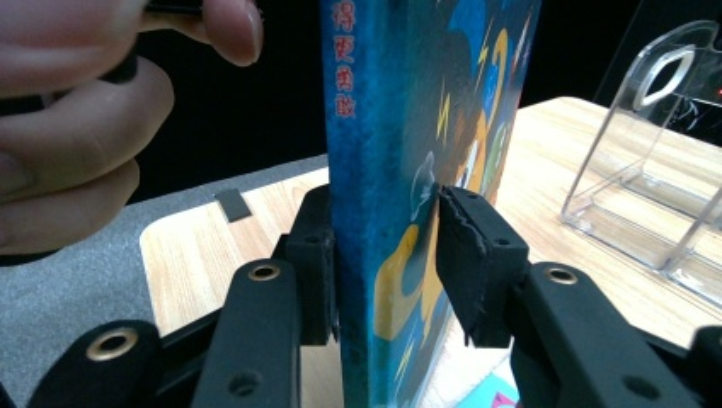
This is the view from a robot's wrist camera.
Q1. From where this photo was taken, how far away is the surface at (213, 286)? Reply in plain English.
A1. The estimated depth of the surface at (213, 286) from the camera is 0.266 meters.

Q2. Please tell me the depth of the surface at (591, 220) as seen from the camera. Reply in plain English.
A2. The range from the camera to the surface at (591, 220) is 0.319 meters.

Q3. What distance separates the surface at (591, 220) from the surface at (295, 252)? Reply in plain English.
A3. The surface at (591, 220) and the surface at (295, 252) are 0.325 meters apart.

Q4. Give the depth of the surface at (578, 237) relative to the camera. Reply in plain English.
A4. Judging by eye, the surface at (578, 237) is 0.305 meters from the camera.

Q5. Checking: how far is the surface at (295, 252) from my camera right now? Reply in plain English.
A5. The range from the camera to the surface at (295, 252) is 0.073 meters.

